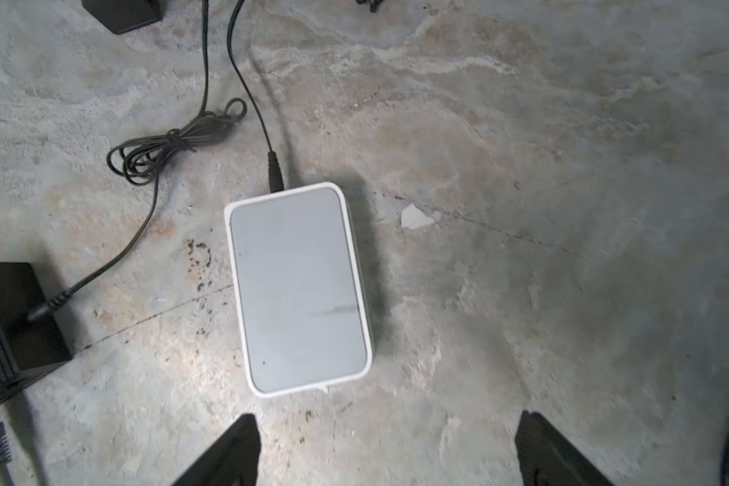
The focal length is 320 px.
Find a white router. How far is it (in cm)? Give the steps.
Position in the image: (305, 336)
Edges: (236, 301), (360, 279)
Apparent size = √((360 - 236)² + (301 - 279)²) = 126 px
True size ≈ 7.1 cm
Distance = focal length · true size / apparent size = 320 · 7.1 / 126 = 18.0 cm
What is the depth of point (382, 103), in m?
0.212
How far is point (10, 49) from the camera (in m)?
0.224
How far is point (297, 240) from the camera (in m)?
0.184
